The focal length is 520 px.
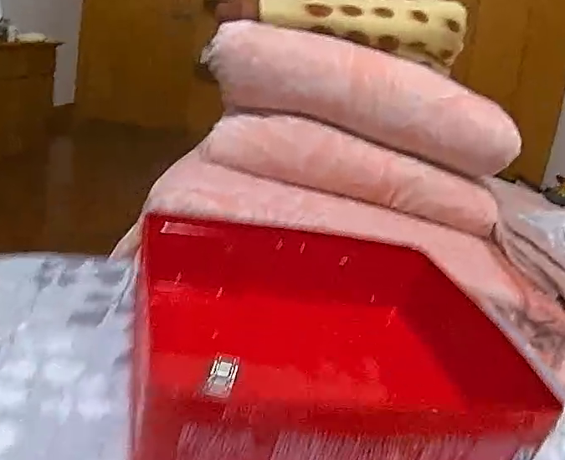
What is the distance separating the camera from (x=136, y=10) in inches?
142.06

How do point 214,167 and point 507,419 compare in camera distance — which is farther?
point 214,167

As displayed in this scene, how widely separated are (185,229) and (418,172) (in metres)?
0.728

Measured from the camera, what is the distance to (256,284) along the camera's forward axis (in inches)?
17.02

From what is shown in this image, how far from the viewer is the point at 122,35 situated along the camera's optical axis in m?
3.671

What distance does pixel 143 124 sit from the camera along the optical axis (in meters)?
3.854

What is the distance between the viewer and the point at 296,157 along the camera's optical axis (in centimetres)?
100.2

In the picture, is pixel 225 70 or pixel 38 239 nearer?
pixel 225 70

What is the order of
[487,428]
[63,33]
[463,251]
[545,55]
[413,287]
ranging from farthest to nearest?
[63,33], [545,55], [463,251], [413,287], [487,428]

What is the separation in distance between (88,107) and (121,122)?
313mm

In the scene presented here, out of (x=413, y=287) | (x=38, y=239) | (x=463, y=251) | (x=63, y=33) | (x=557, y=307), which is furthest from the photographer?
(x=63, y=33)

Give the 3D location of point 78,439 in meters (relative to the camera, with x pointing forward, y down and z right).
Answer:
(0.234, 0.107, -0.104)

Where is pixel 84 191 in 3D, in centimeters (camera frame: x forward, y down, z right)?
(211.1, -18.7, -83.7)

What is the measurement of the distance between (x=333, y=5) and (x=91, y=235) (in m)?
1.154

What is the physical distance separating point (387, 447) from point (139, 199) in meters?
2.054

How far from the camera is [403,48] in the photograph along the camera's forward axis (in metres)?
1.019

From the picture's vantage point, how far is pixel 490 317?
13.99 inches

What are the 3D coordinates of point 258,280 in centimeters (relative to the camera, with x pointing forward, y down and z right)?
(43.2, 4.2, -2.0)

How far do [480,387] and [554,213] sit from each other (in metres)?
1.035

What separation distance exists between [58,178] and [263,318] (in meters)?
2.110

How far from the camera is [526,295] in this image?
87.4 centimetres

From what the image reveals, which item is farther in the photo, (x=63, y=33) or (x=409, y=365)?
(x=63, y=33)

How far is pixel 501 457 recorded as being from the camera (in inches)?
10.11
